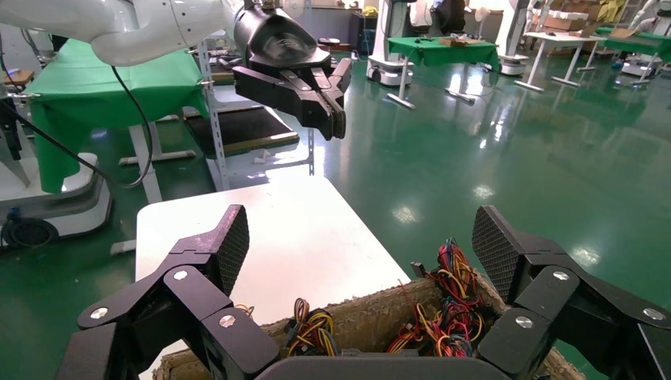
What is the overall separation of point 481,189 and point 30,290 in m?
2.648

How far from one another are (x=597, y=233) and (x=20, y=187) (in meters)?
3.139

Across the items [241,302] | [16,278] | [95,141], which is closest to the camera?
[241,302]

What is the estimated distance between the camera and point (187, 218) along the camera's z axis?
100.5 centimetres

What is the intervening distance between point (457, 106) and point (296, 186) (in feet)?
10.563

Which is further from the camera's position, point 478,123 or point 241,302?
point 478,123

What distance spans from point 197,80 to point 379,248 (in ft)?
3.801

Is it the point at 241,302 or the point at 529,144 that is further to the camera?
the point at 529,144

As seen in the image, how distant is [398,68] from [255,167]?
295.5cm

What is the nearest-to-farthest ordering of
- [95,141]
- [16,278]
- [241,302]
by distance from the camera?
[241,302], [16,278], [95,141]

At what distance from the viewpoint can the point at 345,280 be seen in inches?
31.70

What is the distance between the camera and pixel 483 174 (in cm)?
263.9

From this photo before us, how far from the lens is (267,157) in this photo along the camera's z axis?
1.942 m

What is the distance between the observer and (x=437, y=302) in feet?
1.472

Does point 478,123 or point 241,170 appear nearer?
point 241,170

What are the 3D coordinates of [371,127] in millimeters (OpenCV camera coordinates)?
(324, -645, 3336)

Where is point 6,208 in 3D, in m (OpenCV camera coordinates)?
(-1.558, 0.069, 1.610)

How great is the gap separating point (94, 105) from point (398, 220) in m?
1.644

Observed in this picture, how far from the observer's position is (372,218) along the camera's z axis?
2.176 m

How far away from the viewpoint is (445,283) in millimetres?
439

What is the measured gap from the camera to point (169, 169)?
250.8cm

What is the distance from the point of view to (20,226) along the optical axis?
166.4 centimetres

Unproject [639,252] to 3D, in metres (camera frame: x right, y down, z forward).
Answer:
(1.754, 0.338, 1.986)
